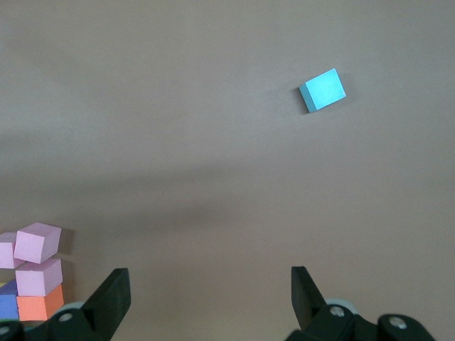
the light blue cube at (x=321, y=91) width estimate ... 73 mm
depth reading for the light blue cube at (x=321, y=91) ... 526 mm
measured depth of the pink cube at (x=13, y=262) ... 591 mm
